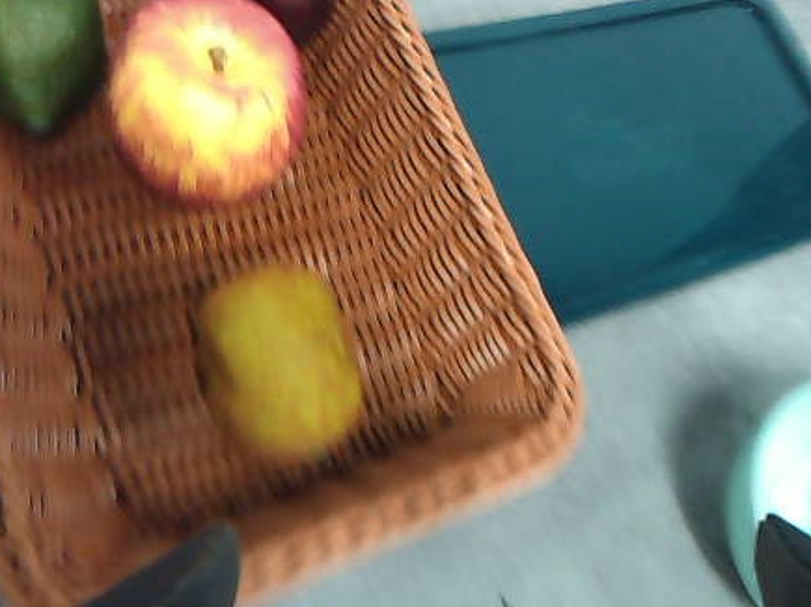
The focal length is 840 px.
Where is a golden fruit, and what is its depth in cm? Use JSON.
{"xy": [276, 362], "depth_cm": 28.6}
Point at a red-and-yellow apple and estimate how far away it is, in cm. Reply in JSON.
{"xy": [206, 92], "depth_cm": 29.1}
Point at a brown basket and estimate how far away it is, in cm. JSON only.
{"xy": [448, 263], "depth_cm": 34.0}
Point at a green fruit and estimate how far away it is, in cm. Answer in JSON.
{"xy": [19, 13], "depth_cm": 29.6}
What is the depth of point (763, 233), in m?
0.45
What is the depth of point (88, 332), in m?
0.32
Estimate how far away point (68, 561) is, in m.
0.25
